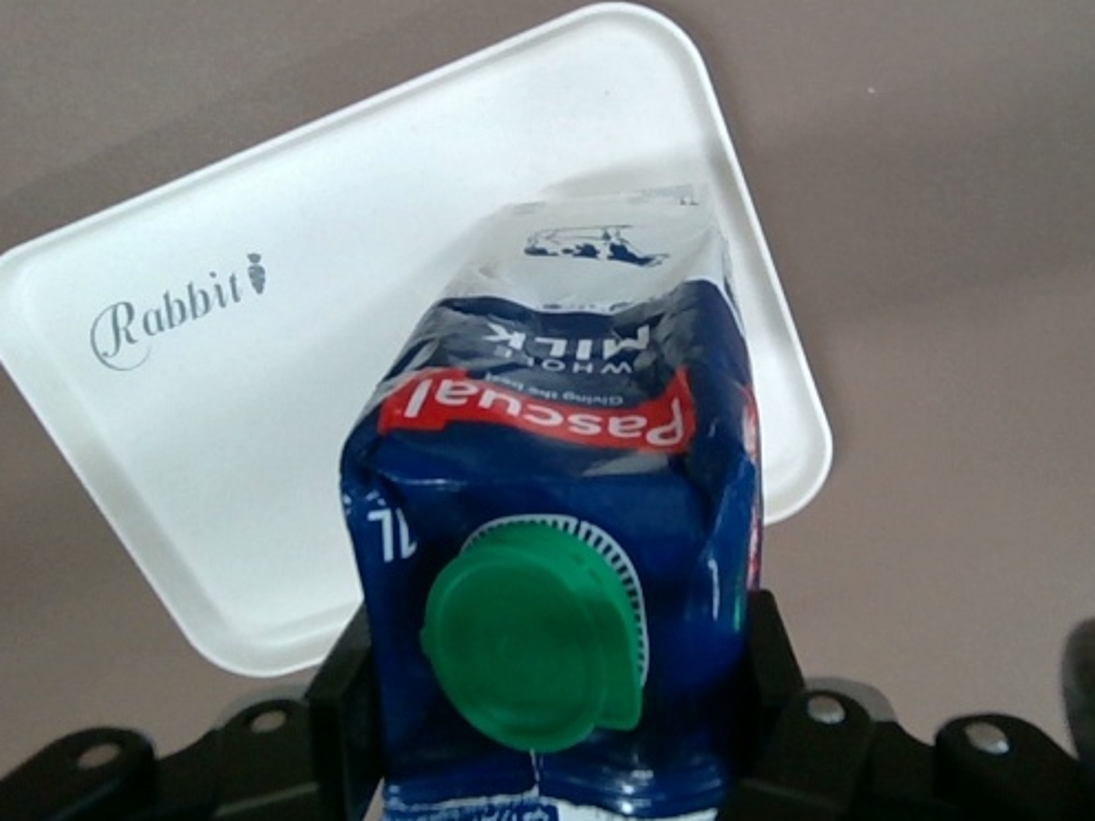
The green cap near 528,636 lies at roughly 12 centimeters from the camera.
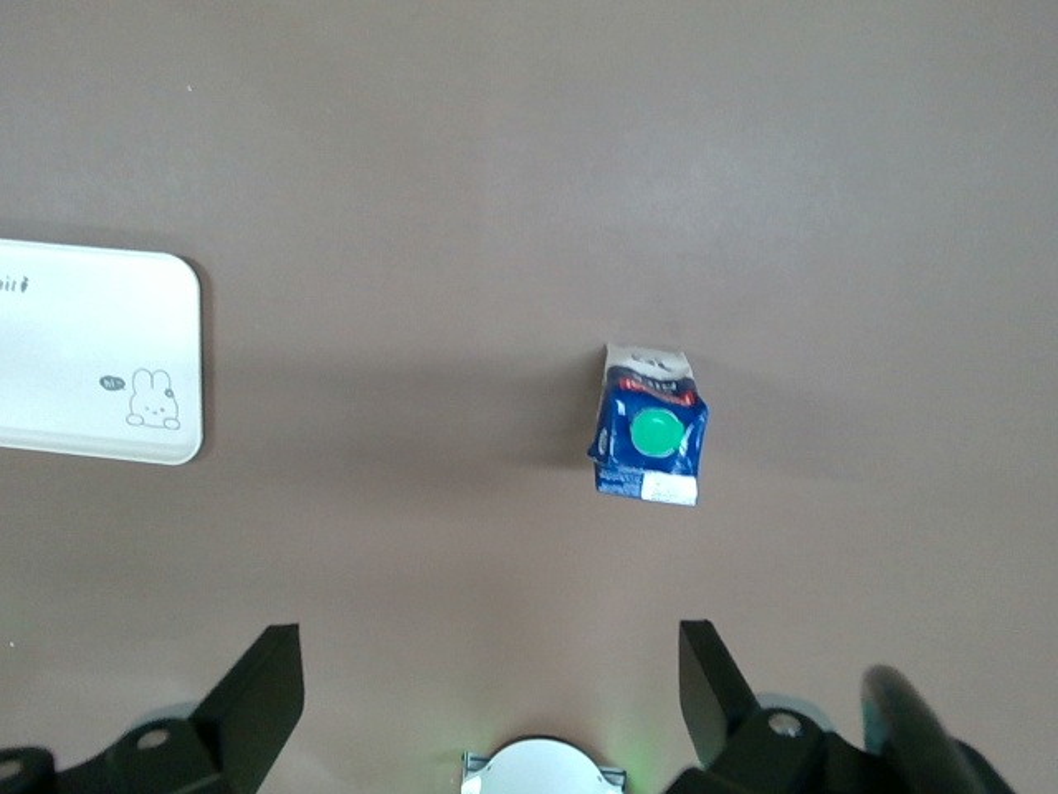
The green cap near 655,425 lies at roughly 44 centimeters from the camera.
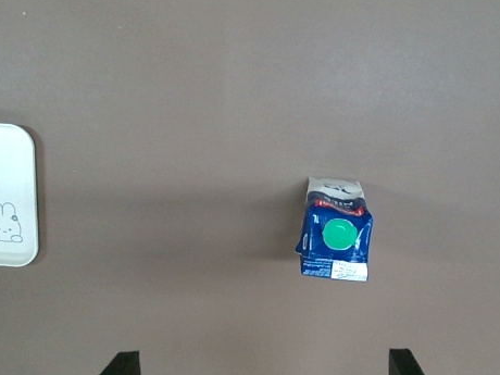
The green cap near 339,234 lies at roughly 44 centimeters from the camera.
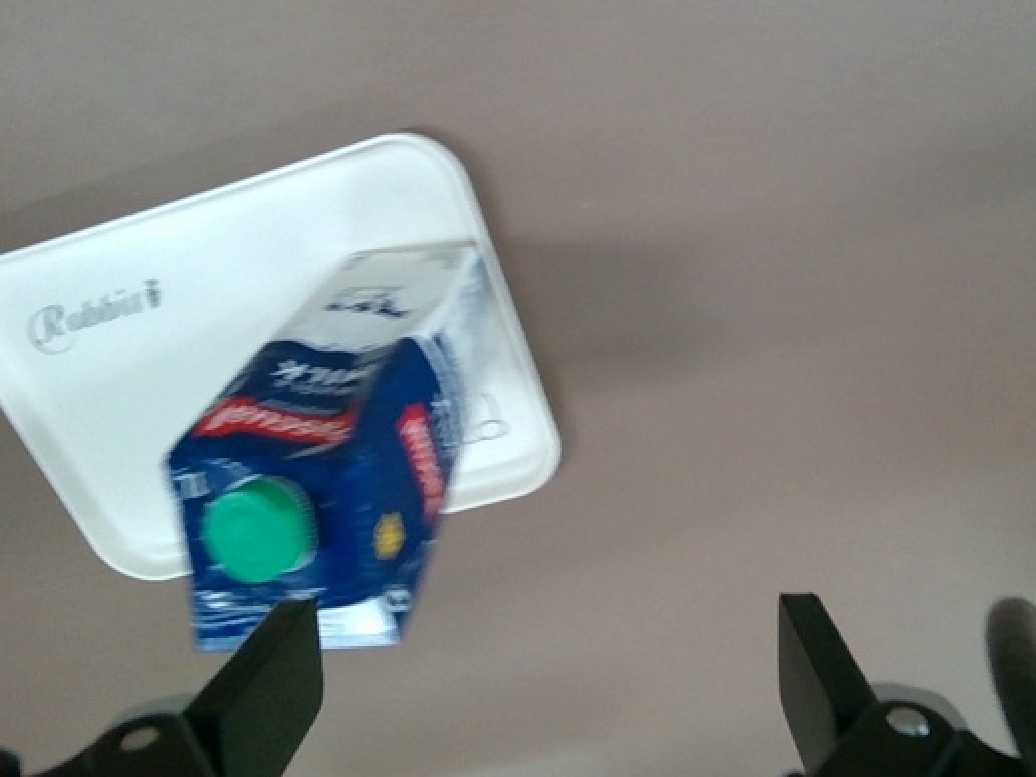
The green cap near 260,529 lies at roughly 24 centimeters from the camera.
